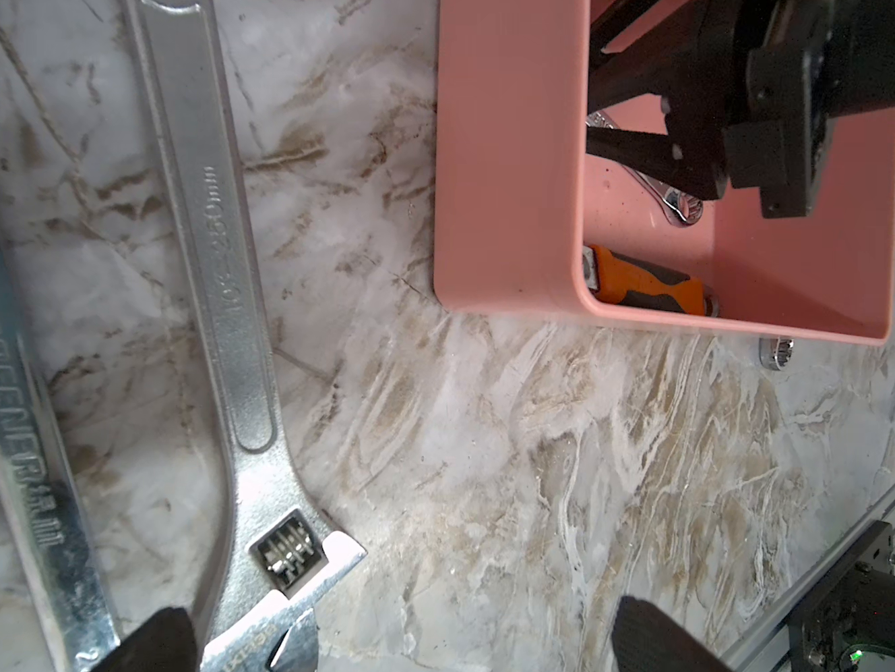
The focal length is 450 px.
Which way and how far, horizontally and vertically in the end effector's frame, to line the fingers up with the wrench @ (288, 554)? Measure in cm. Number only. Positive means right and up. -4, -4
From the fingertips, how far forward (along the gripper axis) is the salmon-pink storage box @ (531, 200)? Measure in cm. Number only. 8
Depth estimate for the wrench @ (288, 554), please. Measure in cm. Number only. 16
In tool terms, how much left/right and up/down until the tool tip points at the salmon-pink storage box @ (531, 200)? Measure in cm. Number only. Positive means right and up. +4, +7
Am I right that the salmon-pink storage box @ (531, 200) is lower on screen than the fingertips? Nope
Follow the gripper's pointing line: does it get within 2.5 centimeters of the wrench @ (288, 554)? Nope
